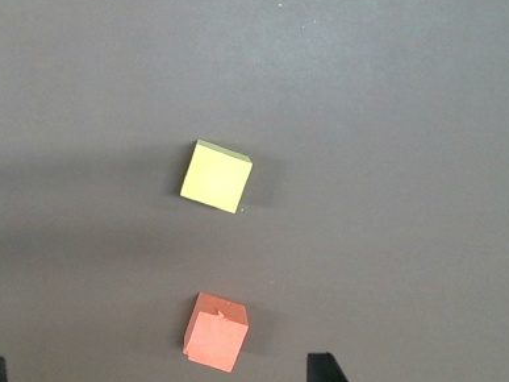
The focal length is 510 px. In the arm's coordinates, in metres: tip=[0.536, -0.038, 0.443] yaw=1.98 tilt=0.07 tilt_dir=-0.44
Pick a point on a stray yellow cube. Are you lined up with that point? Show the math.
Stray yellow cube: pixel (217, 174)
Going straight down, the gripper lands at: (197, 173)
Gap right in the image ≈ 0.022 m
Gap up in the image ≈ -0.001 m
Image right, in the arm's axes = (cos(yaw), sin(yaw)) = (cos(1.98), sin(1.98)) = (-0.398, 0.917)
Image up, in the arm's axes = (-sin(yaw), cos(yaw)) = (-0.917, -0.398)
Move = gap right × image right + gap up × image up = 0.022 × (-0.398, 0.917) + (-0.001) × (-0.917, -0.398) = (-0.008, 0.021) m
New position = tip + move = (0.536, -0.038) + (-0.008, 0.021) = (0.528, -0.017) m
Length of the move = √((-0.008)² + 0.021²) = 0.022 m
Lined up (within 0.02 m)? 0.022 ≥ 0.02, so no
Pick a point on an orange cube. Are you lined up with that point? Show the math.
Orange cube: pixel (217, 328)
Going straight down, the gripper lands at: (197, 173)
Gap right in the image ≈ 0.022 m
Gap up in the image ≈ -0.176 m
Image right, in the arm's axes = (cos(yaw), sin(yaw)) = (cos(1.98), sin(1.98)) = (-0.398, 0.917)
Image up, in the arm's axes = (-sin(yaw), cos(yaw)) = (-0.917, -0.398)
Move = gap right × image right + gap up × image up = 0.022 × (-0.398, 0.917) + (-0.176) × (-0.917, -0.398) = (0.153, 0.090) m
New position = tip + move = (0.536, -0.038) + (0.153, 0.090) = (0.689, 0.052) m
Length of the move = √(0.153² + 0.090²) = 0.178 m
Lined up (within 0.02 m)? 0.178 ≥ 0.02, so no
